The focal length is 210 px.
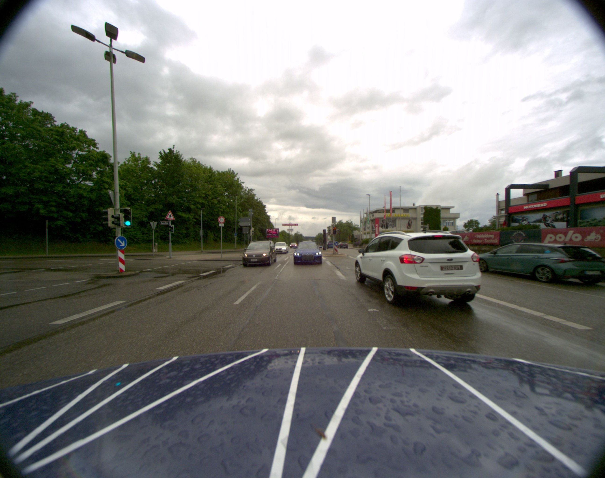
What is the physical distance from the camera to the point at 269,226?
73327 mm

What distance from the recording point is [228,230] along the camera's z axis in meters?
47.1

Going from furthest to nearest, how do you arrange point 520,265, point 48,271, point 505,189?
1. point 505,189
2. point 48,271
3. point 520,265

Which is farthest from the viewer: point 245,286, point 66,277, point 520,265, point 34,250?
point 34,250

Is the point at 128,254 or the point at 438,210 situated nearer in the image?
the point at 128,254

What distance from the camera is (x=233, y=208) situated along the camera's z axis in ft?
142

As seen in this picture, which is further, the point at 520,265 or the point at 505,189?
the point at 505,189

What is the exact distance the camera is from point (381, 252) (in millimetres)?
5364

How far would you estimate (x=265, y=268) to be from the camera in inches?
510

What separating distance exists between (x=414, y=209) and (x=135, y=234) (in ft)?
233

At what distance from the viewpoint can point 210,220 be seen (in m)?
37.6

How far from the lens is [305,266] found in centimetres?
1353

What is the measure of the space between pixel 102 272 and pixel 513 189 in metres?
45.6

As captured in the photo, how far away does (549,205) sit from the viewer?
25275 millimetres

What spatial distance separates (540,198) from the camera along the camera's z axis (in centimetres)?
3166

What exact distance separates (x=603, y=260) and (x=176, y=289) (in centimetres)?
1384

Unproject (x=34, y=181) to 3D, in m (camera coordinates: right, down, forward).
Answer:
(-24.86, -5.49, 19.60)

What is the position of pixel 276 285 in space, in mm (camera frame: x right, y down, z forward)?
(-1015, 1653, 8038)

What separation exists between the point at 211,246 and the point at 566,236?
1669 inches

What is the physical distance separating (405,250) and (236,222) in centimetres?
4811

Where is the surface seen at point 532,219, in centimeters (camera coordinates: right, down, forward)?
(2975, -290, 2764)

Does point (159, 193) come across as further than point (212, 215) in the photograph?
No

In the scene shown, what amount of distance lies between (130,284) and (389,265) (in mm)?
9615
